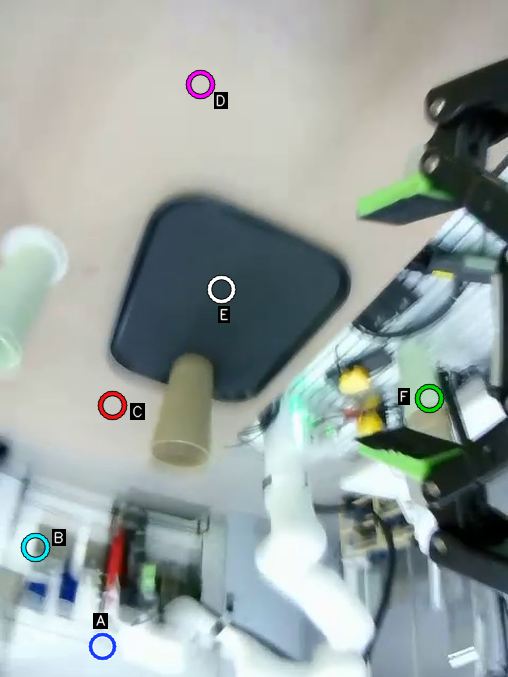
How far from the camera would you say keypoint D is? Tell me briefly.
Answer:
Close to 30.5 cm.
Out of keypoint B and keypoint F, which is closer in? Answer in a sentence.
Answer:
Pretty sure it's keypoint F.
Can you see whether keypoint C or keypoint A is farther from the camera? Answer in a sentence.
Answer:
I'd go with keypoint A.
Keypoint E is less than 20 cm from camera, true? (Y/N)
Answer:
N.
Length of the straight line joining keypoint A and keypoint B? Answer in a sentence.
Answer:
The distance is about 118.2 cm.
